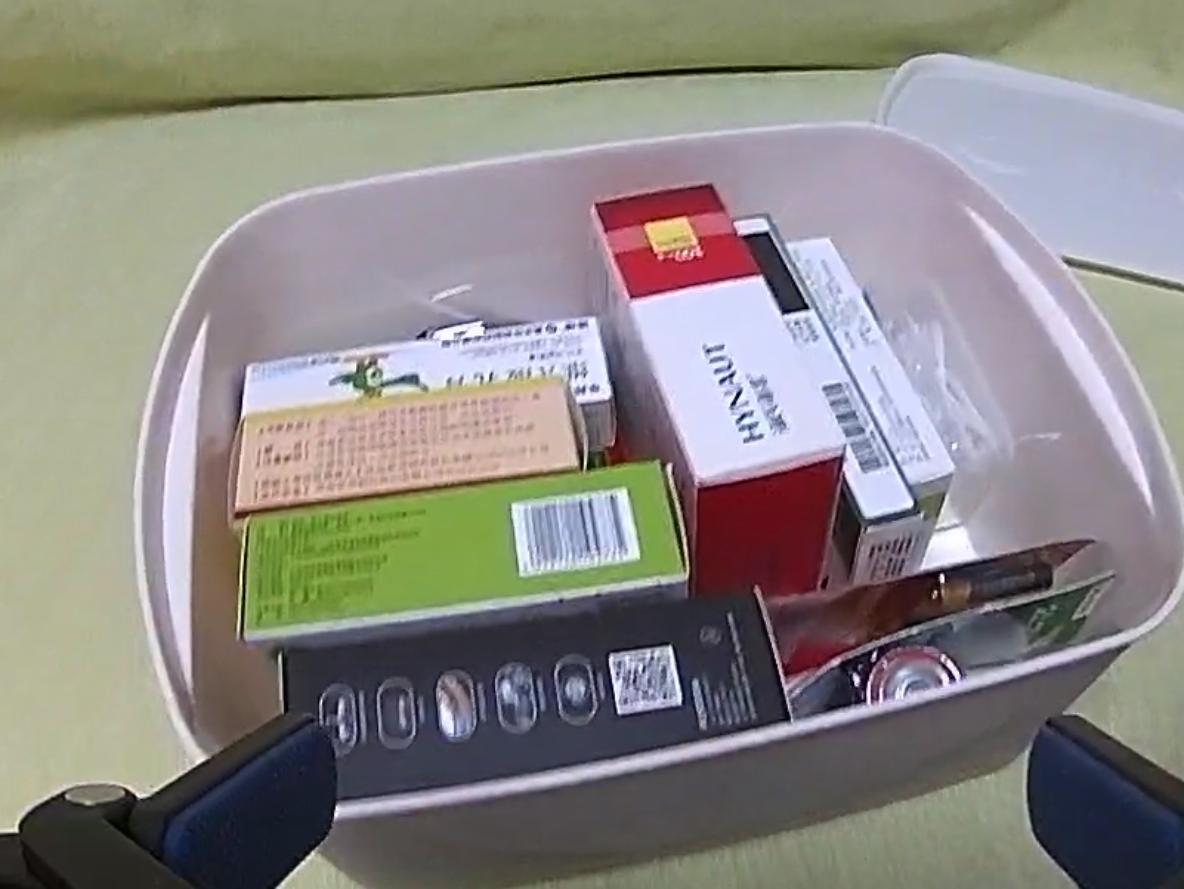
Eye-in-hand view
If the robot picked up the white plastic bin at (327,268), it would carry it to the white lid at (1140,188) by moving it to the right in the frame.
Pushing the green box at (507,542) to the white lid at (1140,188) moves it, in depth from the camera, farther
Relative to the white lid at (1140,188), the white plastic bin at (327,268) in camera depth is closer.
